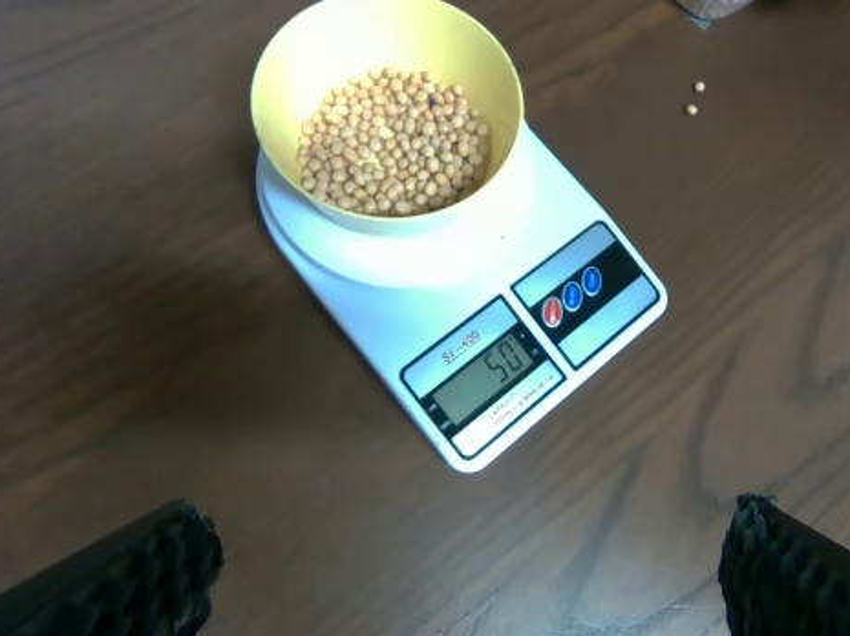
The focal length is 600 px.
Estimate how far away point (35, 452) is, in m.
0.276
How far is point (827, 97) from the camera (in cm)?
40.2
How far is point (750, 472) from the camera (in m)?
0.315
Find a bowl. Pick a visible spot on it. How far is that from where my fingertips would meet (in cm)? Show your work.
Where the fingertips would meet: pixel (471, 540), depth: about 9.5 cm
Bowl: pixel (348, 37), depth: about 28.2 cm
Ahead = object depth - fingertip depth = 28.2 - 9.5 = 18.7 cm
Right of the fingertips: about -6.1 cm
Down from the fingertips: about -17.4 cm
Straight-line distance = sqrt(ahead^2 + right^2 + down^2) = sqrt(18.7^2 + (-6.1)^2 + (-17.4)^2) = 26.3 cm
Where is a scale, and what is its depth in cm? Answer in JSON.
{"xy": [485, 307], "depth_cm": 30.1}
